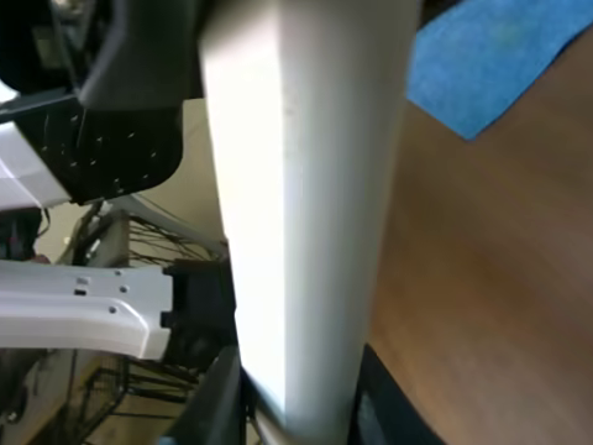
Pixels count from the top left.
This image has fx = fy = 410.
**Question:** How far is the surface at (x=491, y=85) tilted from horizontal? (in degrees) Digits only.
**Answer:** 0

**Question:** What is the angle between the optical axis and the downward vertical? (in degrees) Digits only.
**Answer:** 53

